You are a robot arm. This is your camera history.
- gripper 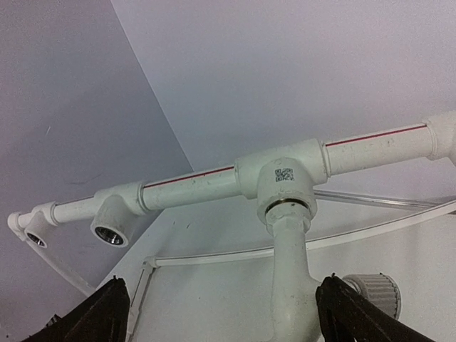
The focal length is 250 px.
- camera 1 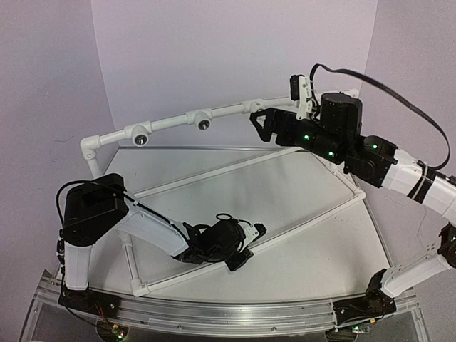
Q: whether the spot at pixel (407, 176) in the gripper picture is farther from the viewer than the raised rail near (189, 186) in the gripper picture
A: yep
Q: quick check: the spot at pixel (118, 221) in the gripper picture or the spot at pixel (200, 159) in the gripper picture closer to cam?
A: the spot at pixel (118, 221) in the gripper picture
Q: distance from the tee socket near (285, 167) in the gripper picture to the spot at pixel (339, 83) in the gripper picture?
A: 43.0 centimetres
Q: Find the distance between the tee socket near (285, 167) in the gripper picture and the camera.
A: 15.4 centimetres
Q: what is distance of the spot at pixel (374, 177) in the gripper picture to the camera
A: 56.1 centimetres
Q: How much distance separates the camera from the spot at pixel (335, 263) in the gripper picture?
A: 47.9 centimetres
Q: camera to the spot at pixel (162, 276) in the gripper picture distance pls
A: 63.0 centimetres
